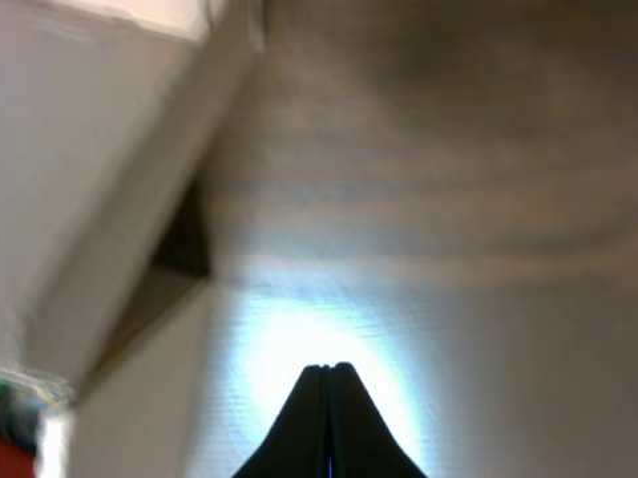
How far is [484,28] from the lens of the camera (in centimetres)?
16.5

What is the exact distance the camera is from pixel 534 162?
173mm

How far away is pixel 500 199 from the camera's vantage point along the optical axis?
0.18m

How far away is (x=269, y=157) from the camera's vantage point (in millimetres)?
189

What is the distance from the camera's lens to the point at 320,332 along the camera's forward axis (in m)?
0.20

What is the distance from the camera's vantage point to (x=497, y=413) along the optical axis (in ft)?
0.66

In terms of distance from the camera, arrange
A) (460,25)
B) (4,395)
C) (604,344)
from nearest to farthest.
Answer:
(460,25) → (604,344) → (4,395)

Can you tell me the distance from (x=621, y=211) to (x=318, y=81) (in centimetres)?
13.6

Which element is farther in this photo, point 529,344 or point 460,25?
point 529,344

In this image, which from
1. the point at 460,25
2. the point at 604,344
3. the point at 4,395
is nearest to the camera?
the point at 460,25

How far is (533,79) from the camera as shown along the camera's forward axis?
16.6 cm

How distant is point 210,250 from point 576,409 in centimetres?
18.5

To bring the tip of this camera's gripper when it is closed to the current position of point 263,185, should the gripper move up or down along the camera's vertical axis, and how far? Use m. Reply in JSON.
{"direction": "up", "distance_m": 0.058}

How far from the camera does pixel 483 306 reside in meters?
0.19

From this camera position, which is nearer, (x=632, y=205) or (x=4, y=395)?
(x=632, y=205)

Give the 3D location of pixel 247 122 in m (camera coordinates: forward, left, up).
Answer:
(0.186, 0.030, 0.050)

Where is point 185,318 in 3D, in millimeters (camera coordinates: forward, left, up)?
(186, 57, -34)

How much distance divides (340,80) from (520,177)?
0.277 ft

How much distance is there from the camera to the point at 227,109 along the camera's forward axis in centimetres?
18.7

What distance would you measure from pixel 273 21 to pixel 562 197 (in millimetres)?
139

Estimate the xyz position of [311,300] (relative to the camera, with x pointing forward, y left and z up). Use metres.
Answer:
(0.201, 0.003, -0.029)

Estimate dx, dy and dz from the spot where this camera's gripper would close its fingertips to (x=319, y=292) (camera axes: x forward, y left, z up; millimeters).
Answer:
(105, 2, 10)

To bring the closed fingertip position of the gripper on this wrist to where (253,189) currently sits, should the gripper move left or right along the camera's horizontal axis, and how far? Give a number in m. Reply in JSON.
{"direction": "left", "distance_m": 0.032}

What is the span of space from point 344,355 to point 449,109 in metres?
0.12

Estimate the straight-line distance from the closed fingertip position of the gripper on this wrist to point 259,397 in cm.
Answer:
13.4

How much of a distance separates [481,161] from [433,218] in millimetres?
31
